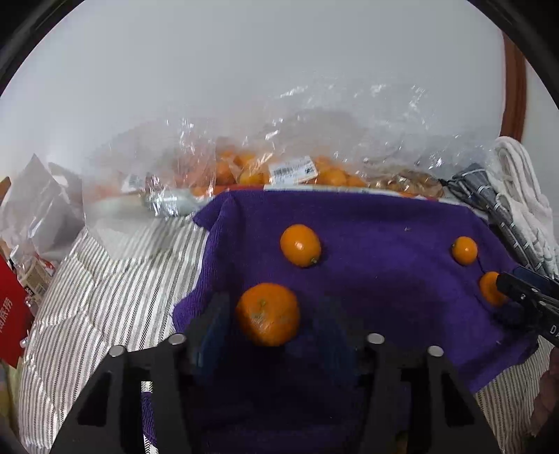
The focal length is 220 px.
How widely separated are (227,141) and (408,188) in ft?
0.900

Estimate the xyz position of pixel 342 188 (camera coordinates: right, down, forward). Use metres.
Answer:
(0.074, -0.060, 0.228)

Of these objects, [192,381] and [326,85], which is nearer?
[192,381]

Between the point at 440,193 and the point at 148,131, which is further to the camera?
the point at 440,193

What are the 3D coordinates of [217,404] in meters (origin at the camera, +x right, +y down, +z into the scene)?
(-0.035, 0.095, 0.096)

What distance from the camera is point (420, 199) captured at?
21.4cm

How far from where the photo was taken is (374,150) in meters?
0.265

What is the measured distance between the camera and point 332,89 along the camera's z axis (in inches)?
9.67

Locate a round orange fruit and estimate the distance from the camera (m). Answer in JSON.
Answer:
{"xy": [268, 313], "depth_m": 0.118}

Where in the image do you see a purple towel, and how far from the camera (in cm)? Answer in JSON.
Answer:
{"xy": [384, 244], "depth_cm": 20.0}

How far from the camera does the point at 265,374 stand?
0.114 m

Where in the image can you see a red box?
[11,314]

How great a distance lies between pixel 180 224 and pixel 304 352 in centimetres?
18.7

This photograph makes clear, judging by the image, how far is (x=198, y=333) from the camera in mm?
79

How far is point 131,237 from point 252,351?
0.191 meters

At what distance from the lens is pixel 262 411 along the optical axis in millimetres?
96

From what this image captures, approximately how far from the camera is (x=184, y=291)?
165 millimetres

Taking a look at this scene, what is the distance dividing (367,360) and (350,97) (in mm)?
317

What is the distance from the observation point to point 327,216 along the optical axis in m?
0.212
